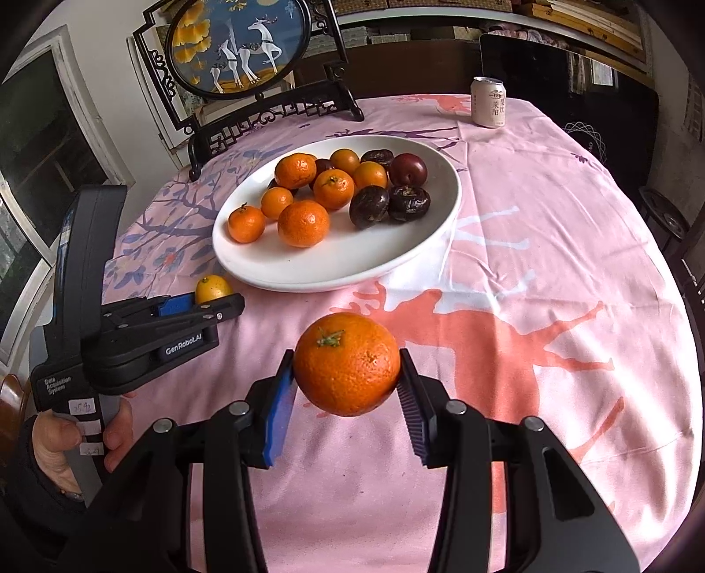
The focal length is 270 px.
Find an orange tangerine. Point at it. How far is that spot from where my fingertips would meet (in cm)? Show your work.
Where the fingertips would meet: at (351, 362), depth ≈ 12.9 cm
Orange tangerine: at (347, 364), depth ≈ 9.5 cm
Forward = object depth - fingertip depth = 9.5 - 12.9 = -3.4 cm
Right of the fingertips ≈ -0.2 cm
Down from the fingertips ≈ -0.9 cm
Distance = sqrt(forward^2 + right^2 + down^2) = sqrt((-3.4)^2 + (-0.2)^2 + (-0.9)^2) = 3.5 cm
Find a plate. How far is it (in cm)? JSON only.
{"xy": [335, 269], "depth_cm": 22.2}
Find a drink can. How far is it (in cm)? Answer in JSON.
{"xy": [488, 102], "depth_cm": 33.1}
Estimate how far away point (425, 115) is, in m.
0.431
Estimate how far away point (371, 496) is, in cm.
12.0
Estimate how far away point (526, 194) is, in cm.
23.8
